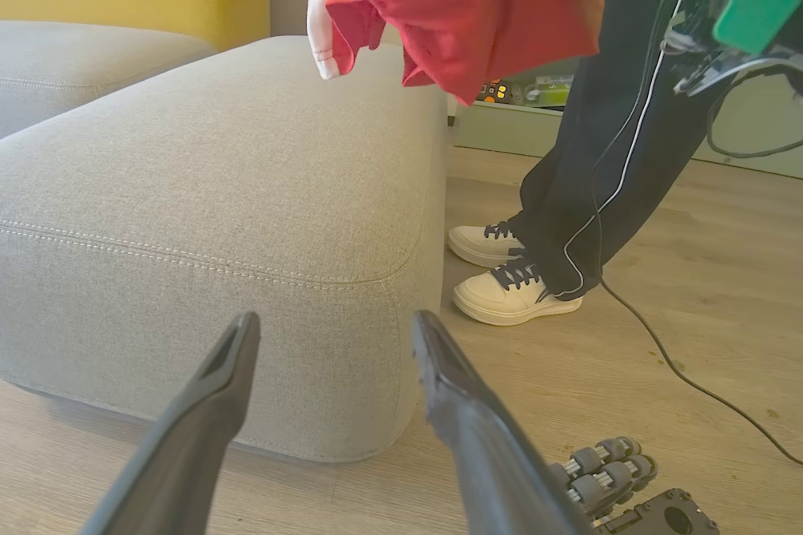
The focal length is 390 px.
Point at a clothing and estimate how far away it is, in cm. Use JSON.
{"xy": [553, 226], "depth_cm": 71.1}
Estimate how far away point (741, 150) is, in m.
1.560
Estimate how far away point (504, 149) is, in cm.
158.9
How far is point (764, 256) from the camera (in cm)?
107.2
